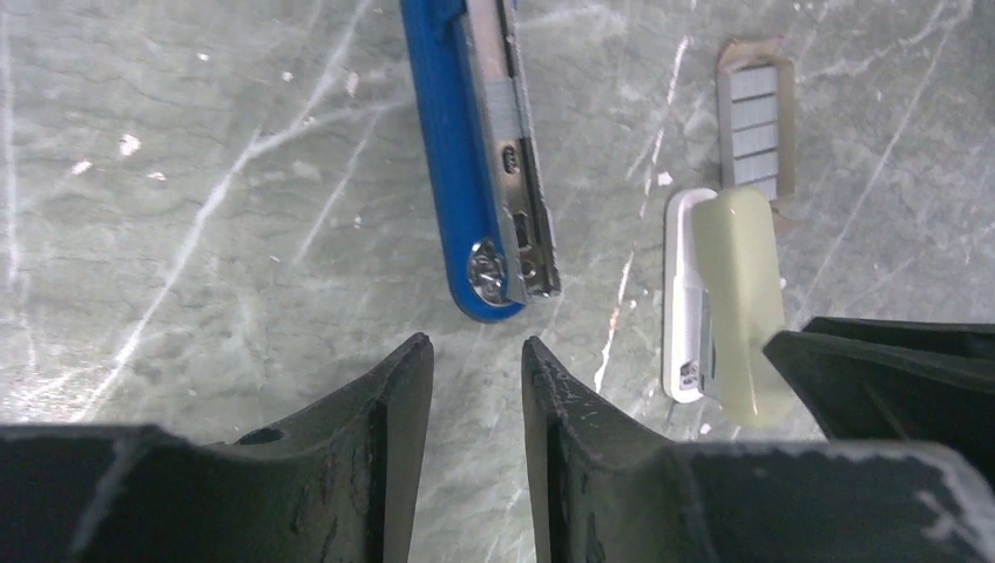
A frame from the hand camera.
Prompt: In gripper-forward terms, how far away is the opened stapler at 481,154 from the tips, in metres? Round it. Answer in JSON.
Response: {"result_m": 0.06}

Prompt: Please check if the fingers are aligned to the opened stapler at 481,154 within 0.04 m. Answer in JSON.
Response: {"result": true}

